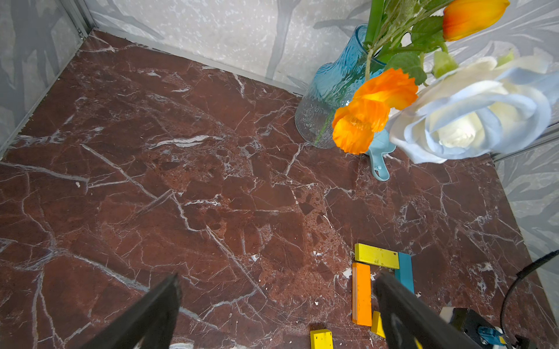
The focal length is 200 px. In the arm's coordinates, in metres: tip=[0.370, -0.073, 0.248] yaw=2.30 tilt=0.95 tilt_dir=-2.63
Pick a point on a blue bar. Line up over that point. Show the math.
Blue bar: at (405, 272)
Where the gripper would land: (232, 276)
Offset right in the picture ≈ 0.322 m
Offset up in the picture ≈ 0.006 m
Picture right, in the arm's axes = (cos(yaw), sin(yaw)) = (cos(2.30), sin(2.30)) = (-0.666, 0.746)
Picture up, in the arm's axes = (-sin(yaw), cos(yaw)) = (-0.746, -0.666)
Move = offset right · picture right + offset up · picture up = 0.322 · (-0.666, 0.746) + 0.006 · (-0.746, -0.666) = (-0.219, 0.236) m
Target = tip + move = (0.370, -0.073) + (-0.219, 0.236) = (0.151, 0.163) m
Length of the move = √((-0.219)² + 0.236²) = 0.322 m
Lined up before moving (within 0.02 m)? 0.322 ≥ 0.02, so no
